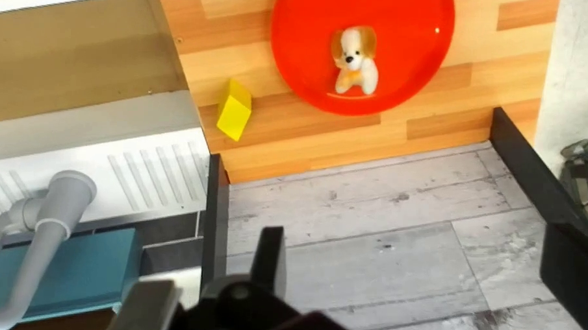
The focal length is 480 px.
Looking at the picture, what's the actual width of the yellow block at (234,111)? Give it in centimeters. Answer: 3.2 cm
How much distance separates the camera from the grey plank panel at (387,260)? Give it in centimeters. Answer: 46.2 cm
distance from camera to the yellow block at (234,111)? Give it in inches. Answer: 19.1 in
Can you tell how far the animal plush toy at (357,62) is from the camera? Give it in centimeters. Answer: 45.2 cm
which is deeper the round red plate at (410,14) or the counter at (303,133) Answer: The counter
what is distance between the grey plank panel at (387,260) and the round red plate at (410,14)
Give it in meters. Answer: 0.246 m
